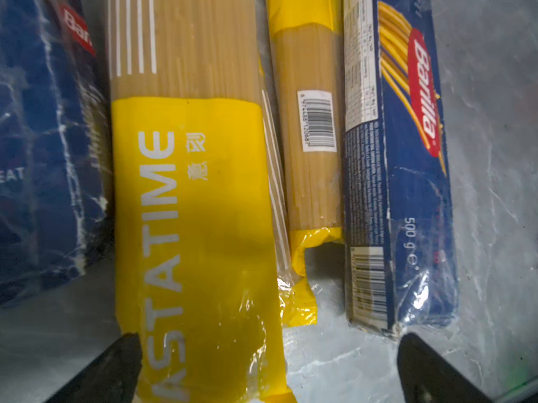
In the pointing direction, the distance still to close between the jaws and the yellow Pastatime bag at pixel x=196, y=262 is 1.4 inches.
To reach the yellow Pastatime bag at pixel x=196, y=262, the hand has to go left.
